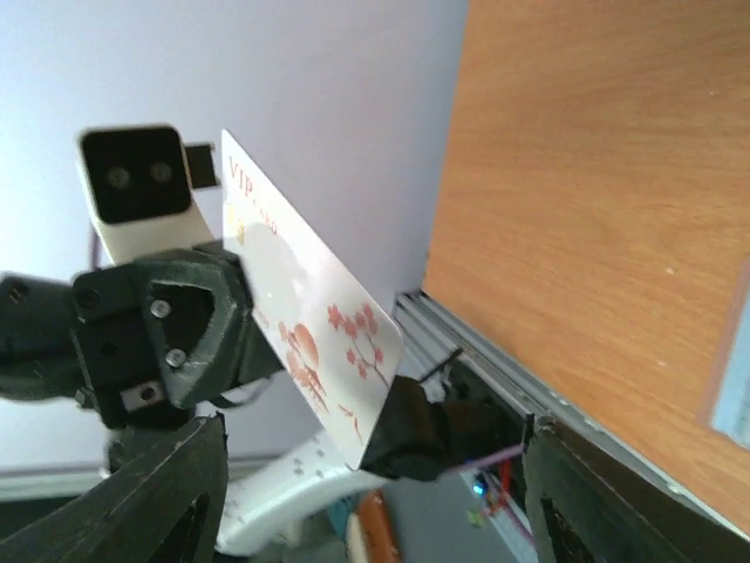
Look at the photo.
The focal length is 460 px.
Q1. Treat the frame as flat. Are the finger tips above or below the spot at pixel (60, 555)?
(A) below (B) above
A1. B

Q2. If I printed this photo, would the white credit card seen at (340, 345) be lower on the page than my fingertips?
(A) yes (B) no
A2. B

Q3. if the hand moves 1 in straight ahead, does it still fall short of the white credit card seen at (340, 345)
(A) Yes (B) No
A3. B

